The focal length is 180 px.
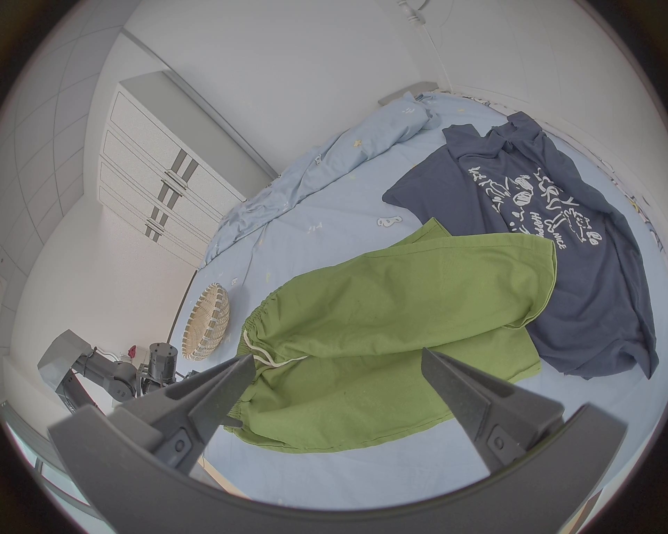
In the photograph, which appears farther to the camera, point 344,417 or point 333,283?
point 333,283

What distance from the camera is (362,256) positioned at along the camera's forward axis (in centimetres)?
32.6

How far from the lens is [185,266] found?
6.798 feet

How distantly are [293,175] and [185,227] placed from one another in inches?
60.61

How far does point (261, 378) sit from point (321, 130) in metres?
1.699

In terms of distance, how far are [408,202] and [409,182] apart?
67mm

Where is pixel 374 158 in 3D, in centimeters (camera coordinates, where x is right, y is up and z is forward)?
(14.1, 37.7, 55.5)

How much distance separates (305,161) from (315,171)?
0.165m

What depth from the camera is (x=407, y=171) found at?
41.4cm

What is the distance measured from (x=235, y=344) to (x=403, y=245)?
483 mm

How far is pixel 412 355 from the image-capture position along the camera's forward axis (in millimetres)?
203

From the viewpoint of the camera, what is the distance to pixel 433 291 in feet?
0.699

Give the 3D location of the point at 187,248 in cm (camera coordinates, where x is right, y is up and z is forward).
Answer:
(-173.8, 23.1, 177.4)

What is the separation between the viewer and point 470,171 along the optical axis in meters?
0.277

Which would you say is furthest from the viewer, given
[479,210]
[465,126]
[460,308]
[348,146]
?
[348,146]

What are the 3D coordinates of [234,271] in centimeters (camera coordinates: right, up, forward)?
(-41.5, -1.6, 70.2)

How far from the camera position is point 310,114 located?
3.905 feet

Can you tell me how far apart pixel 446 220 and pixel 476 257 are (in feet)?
0.354

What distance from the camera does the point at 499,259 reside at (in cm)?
16.2

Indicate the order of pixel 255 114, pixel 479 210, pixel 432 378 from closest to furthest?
pixel 432 378 < pixel 479 210 < pixel 255 114

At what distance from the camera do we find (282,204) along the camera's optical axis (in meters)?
0.713

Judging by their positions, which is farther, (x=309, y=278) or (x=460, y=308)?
(x=309, y=278)

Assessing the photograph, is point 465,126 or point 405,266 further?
point 465,126
